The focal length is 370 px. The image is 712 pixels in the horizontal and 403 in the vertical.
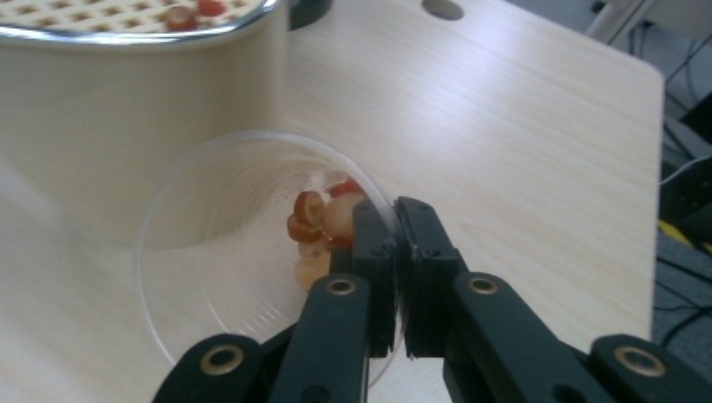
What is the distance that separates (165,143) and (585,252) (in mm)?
265

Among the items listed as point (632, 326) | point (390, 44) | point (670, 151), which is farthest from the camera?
point (670, 151)

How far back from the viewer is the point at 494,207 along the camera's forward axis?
0.859 ft

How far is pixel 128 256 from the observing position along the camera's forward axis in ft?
0.654

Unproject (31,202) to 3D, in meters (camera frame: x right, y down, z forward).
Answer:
(-0.186, 0.001, 0.207)

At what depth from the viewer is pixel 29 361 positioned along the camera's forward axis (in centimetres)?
16.6

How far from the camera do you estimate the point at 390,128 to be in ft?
0.943

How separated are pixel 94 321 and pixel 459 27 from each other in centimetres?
40.3

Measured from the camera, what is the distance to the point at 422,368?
0.632ft

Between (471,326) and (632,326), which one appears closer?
(471,326)

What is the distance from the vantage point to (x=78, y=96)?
0.116m

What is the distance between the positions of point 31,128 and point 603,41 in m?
1.782

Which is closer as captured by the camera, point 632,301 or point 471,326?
point 471,326

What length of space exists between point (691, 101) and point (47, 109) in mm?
2090

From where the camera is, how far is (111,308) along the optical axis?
0.184 metres

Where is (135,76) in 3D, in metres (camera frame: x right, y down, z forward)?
(-0.071, -0.040, 0.116)

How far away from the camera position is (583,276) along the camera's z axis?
0.791ft
